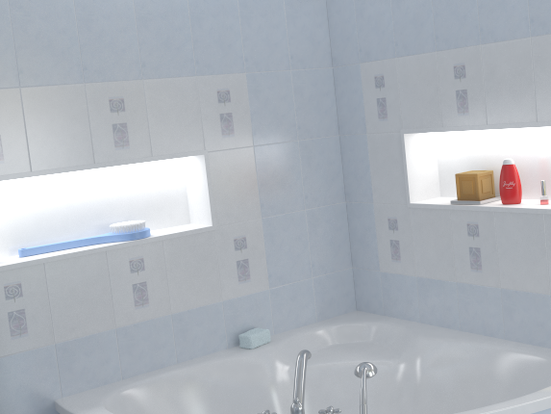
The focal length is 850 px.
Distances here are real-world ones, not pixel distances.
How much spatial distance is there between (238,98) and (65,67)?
795 millimetres

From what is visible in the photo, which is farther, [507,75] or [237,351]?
[237,351]

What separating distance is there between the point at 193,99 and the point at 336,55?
799mm

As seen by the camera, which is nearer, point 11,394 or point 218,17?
point 11,394

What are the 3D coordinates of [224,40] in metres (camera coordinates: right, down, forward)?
(-0.22, -0.74, 3.82)

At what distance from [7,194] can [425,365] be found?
185 centimetres

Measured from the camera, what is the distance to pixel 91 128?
11.5 ft

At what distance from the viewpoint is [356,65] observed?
13.2 feet

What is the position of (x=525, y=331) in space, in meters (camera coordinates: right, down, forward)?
(1.01, 0.51, 3.39)

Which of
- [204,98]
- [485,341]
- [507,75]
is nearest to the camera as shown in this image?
[507,75]

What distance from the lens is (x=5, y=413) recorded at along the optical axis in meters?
3.34

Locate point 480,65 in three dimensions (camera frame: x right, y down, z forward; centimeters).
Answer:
(83, -57, 338)

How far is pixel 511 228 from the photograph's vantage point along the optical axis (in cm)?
337

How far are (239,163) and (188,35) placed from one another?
1.99ft

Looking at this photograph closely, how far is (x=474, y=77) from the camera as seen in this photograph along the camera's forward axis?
3413 millimetres

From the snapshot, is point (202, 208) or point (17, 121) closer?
point (17, 121)

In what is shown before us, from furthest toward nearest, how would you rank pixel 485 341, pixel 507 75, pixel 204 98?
pixel 204 98 > pixel 485 341 > pixel 507 75

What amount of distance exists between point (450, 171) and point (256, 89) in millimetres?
969

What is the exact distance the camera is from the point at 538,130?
11.2 feet

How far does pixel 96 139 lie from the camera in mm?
3503

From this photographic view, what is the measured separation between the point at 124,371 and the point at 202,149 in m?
0.99

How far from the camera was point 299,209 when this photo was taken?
13.4 feet

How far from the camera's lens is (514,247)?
337cm
